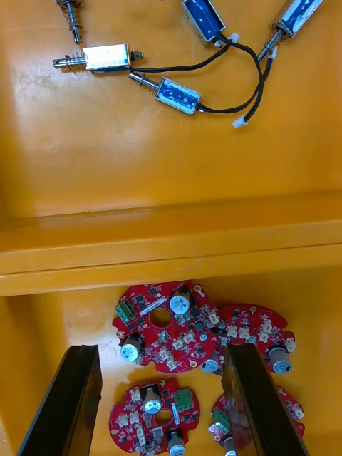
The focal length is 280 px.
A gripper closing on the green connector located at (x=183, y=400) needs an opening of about 16mm.
